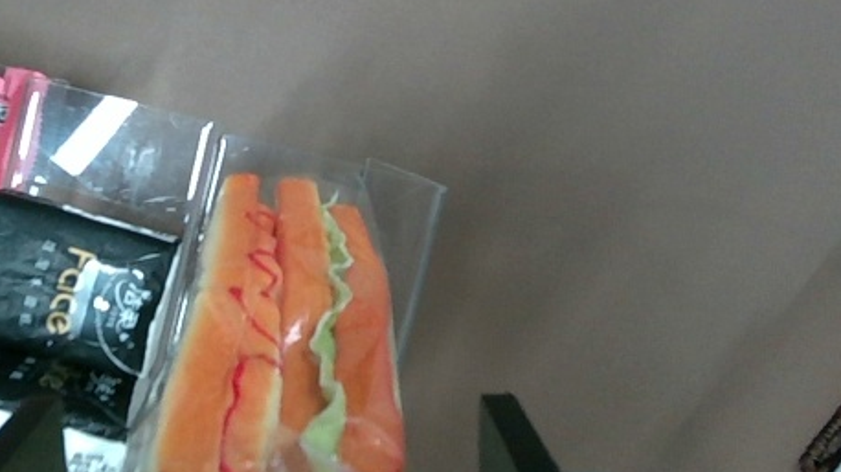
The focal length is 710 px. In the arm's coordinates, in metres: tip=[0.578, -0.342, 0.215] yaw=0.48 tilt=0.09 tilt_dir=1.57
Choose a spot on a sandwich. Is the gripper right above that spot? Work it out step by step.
Sandwich: at (280, 377)
Going straight down, the gripper lands at: (277, 401)
Error right in the picture ≈ 0.001 m
Error up in the picture ≈ 0.008 m
Picture right, in the arm's axes = (cos(yaw), sin(yaw)) = (cos(0.48), sin(0.48)) = (0.887, 0.462)
Picture up, in the arm's axes = (-sin(yaw), cos(yaw)) = (-0.462, 0.887)
Move = error right * picture right + error up * picture up = 0.001 * (0.887, 0.462) + 0.008 * (-0.462, 0.887) = (-0.003, 0.008) m
New position = tip + move = (0.578, -0.342) + (-0.003, 0.008) = (0.575, -0.334) m
Distance to move = sqrt((-0.003)^2 + 0.008^2) = 0.009 m
Lined up (within 0.02 m)? 0.009 < 0.02, so yes
